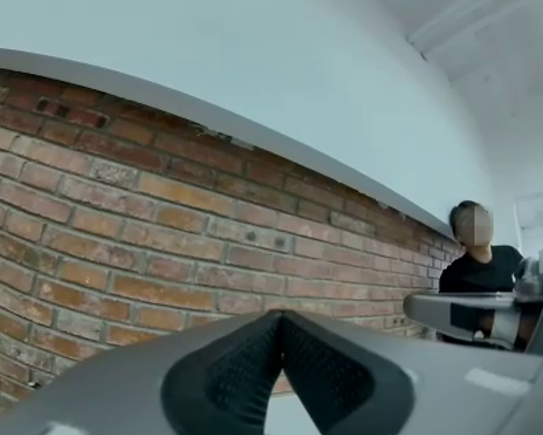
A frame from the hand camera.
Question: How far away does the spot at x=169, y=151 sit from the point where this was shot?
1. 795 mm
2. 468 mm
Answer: 2. 468 mm

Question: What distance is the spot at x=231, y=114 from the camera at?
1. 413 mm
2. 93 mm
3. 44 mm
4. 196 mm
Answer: 1. 413 mm

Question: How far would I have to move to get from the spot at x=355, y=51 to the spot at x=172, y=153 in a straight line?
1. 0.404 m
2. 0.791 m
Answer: 2. 0.791 m

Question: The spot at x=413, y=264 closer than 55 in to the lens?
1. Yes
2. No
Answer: 1. Yes

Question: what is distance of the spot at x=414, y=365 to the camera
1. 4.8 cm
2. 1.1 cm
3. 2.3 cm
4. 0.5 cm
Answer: 1. 4.8 cm

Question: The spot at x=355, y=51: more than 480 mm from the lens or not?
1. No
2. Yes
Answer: 2. Yes

